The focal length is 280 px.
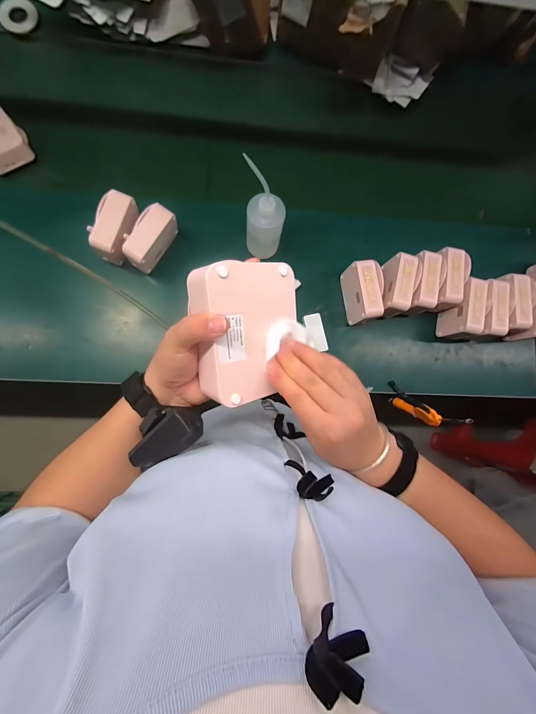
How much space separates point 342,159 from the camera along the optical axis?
683mm

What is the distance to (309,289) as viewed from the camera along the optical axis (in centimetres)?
68.6

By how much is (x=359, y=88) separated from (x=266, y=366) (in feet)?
2.90

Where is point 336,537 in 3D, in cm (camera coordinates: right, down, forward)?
(5.1, 13.5, 21.3)

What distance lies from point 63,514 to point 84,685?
175 mm

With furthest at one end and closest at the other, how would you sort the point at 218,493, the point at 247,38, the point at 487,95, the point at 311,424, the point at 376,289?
the point at 487,95 > the point at 247,38 > the point at 376,289 > the point at 311,424 > the point at 218,493

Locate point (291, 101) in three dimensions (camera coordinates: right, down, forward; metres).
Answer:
(0.067, -0.732, 0.809)

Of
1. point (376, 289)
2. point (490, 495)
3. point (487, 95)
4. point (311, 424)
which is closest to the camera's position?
point (311, 424)

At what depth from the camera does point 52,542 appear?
228mm

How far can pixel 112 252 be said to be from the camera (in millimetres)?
563

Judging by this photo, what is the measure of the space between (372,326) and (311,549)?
56.9 cm

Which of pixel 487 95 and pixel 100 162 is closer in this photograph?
pixel 100 162

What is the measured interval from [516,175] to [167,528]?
1239 millimetres

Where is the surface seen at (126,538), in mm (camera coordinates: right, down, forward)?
(-93, 118, 184)

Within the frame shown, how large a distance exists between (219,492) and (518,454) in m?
1.42

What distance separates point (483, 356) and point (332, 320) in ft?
1.28

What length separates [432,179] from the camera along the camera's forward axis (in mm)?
713

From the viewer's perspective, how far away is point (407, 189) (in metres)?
0.69

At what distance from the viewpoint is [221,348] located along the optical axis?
245mm

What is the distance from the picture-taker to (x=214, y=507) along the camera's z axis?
209 millimetres

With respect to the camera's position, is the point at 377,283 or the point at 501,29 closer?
the point at 377,283

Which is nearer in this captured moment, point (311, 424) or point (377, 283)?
point (311, 424)

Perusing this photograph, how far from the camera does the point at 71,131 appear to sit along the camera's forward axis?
68.6 centimetres
